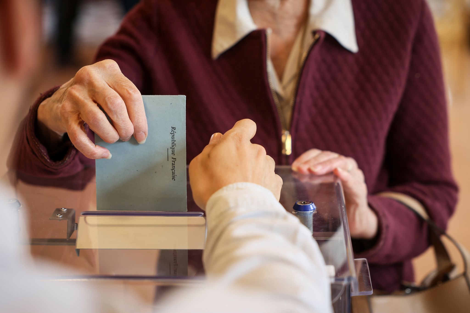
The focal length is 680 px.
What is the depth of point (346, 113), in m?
0.973
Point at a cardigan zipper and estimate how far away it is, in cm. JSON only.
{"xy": [276, 100], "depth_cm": 94.7}
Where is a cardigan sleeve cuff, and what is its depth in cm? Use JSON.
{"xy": [40, 147], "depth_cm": 76.6}
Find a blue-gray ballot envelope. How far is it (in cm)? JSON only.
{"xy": [147, 162], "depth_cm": 66.4}
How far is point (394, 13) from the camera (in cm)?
98.3
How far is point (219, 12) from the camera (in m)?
0.985
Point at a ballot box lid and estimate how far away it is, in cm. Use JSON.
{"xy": [164, 236], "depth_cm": 66.9}
